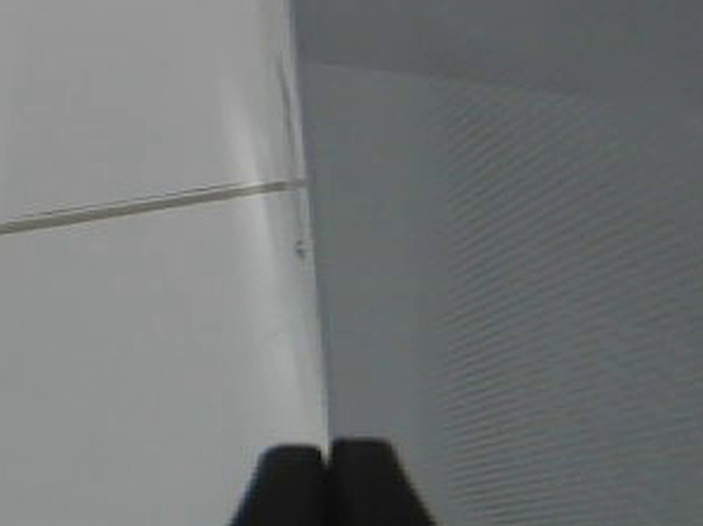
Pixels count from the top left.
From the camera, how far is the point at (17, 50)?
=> 64.3 centimetres
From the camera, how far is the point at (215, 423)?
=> 40.4 centimetres
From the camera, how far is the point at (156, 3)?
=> 67.7 centimetres
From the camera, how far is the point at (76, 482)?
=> 38.9 centimetres
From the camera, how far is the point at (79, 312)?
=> 45.9 centimetres
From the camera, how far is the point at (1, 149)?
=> 55.8 centimetres
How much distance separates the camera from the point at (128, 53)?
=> 62.8 centimetres
